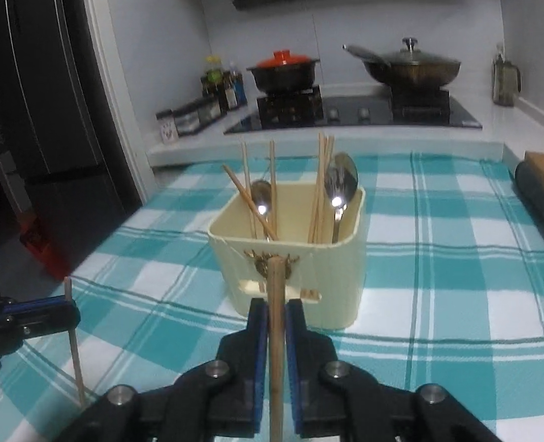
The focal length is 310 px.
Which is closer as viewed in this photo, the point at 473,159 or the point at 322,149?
the point at 322,149

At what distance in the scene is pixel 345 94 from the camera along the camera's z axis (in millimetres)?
1165

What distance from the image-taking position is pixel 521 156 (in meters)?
0.498

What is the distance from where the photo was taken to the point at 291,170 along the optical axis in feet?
2.425

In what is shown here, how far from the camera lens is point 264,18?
43.66 inches

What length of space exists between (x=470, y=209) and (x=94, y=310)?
2.179ft

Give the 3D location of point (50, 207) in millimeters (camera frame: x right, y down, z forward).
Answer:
(-1118, -71, 1288)

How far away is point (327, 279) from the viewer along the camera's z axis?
29.8 cm

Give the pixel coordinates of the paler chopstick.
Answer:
(276, 391)

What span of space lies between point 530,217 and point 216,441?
59.6 centimetres

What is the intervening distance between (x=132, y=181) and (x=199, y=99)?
0.397 metres

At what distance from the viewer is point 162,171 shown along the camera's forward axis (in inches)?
38.55

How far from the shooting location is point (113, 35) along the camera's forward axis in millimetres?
732

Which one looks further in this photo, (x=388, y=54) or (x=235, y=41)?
(x=235, y=41)

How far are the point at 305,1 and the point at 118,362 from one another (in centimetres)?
130.4

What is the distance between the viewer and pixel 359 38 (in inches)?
41.17

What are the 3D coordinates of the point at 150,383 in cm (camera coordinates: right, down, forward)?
(-14.3, 18.9, 31.0)

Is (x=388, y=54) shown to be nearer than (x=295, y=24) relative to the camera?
Yes
